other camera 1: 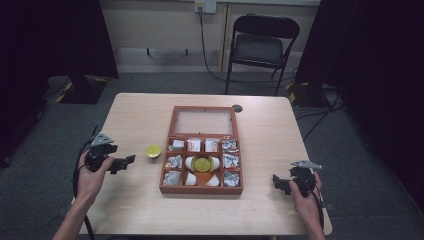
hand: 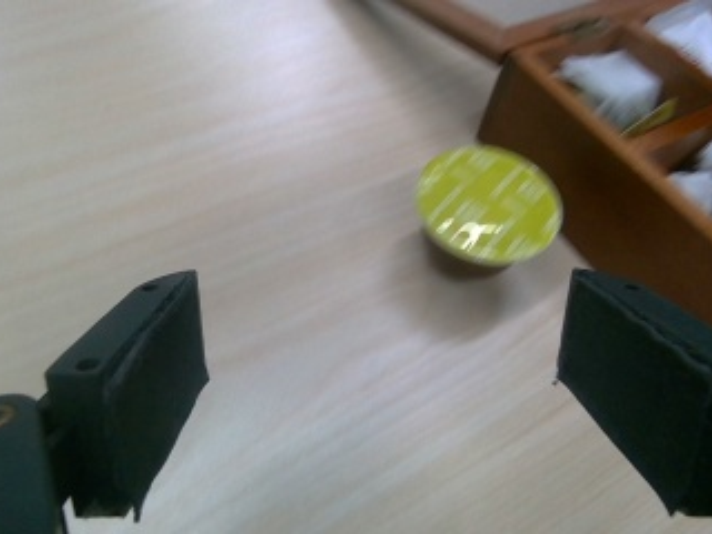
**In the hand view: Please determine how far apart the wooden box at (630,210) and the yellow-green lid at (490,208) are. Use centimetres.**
Approx. 5.2 cm.

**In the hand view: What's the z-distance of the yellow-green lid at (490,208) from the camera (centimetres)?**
Approx. 17.6 cm.

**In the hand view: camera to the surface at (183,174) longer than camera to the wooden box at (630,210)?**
Yes.

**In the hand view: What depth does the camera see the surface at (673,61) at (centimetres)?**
Approx. 20.8 cm.

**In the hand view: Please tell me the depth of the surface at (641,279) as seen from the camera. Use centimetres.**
Approx. 18.7 cm.

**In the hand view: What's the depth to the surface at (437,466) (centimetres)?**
Approx. 16.4 cm.

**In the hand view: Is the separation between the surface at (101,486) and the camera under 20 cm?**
Yes.

